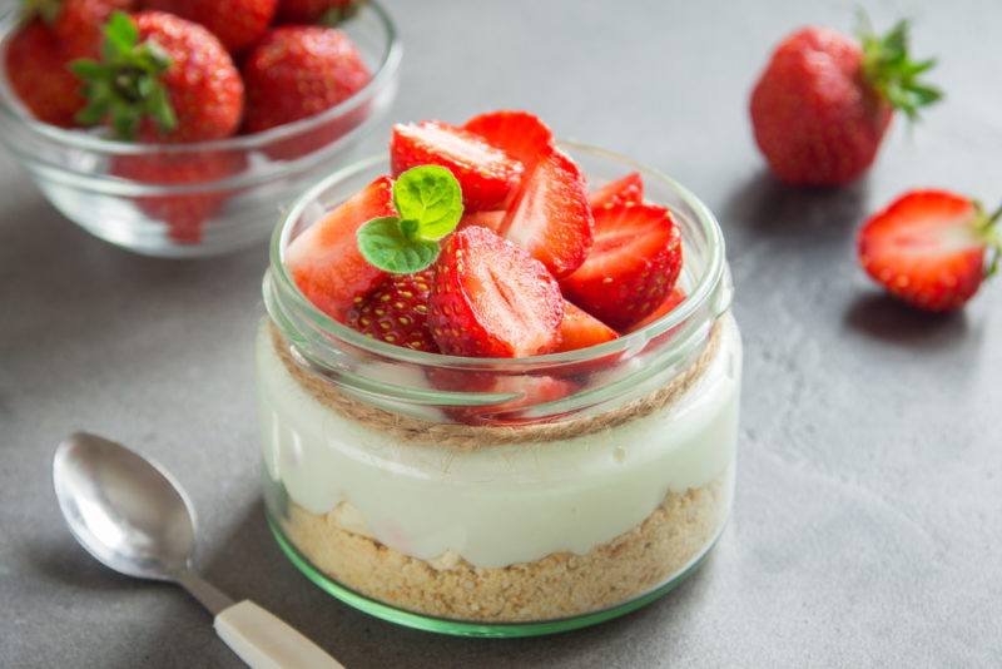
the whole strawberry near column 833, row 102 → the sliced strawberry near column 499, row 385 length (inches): 7.7
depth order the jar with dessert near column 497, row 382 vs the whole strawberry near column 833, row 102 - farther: whole strawberry
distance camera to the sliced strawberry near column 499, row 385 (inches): 13.8
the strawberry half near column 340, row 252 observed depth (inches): 14.7
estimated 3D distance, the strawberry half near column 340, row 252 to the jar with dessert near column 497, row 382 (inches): 1.7
